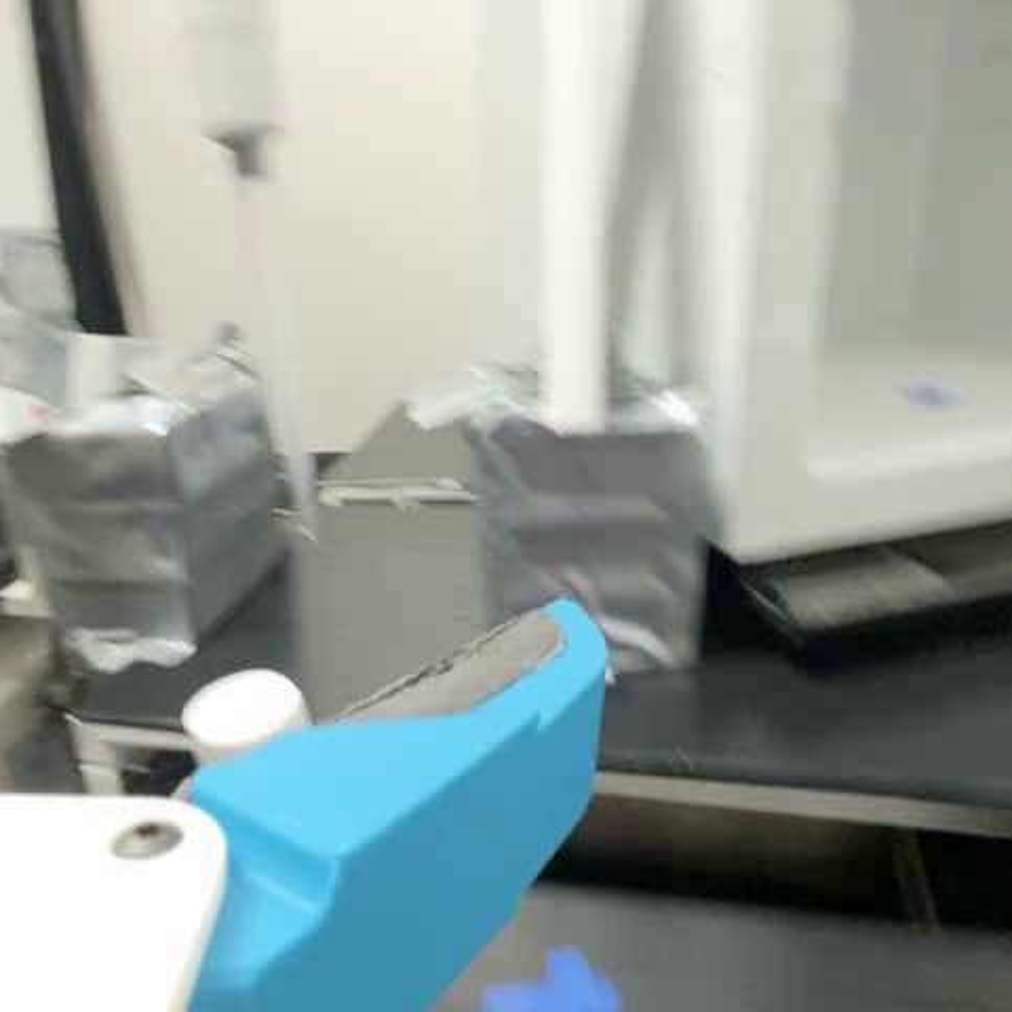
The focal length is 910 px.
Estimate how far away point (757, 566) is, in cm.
41.9
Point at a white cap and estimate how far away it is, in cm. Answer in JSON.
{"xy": [243, 713], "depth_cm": 32.4}
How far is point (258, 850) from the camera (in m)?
0.073
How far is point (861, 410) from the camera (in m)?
0.485
